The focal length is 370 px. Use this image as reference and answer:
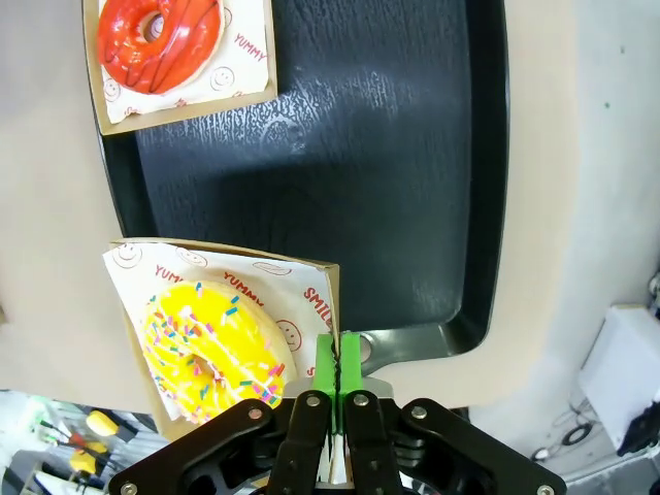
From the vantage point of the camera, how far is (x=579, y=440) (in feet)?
6.25

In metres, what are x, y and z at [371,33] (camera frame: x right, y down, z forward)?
(0.028, -0.149, 0.220)

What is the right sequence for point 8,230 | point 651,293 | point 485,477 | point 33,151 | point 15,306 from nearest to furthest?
point 485,477 → point 33,151 → point 8,230 → point 15,306 → point 651,293

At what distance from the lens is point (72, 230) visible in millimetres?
292

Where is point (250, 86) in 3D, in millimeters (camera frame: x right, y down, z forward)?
(-53, -112, 225)

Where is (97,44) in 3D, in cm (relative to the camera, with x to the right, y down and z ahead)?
(-15.7, -14.3, 18.9)

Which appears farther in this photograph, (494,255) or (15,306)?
(15,306)

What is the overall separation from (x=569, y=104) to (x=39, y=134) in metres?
0.45

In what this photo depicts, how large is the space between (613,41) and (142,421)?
1.67m

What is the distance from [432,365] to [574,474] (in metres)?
3.11

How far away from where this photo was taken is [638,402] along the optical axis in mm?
1118

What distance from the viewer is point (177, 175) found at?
26.5 centimetres

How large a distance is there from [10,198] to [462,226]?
429 millimetres

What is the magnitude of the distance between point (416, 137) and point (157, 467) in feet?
0.81

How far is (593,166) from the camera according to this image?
3.495 ft

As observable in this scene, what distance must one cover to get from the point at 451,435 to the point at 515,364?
32.6 centimetres

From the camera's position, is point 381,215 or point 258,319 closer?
point 258,319

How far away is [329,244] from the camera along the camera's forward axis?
291mm

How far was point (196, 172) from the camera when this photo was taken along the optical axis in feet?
0.87

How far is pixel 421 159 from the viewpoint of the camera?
0.26 meters

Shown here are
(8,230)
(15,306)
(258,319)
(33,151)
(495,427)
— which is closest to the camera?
(258,319)

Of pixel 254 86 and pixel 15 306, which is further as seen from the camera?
pixel 15 306

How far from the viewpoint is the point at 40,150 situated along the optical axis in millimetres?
256
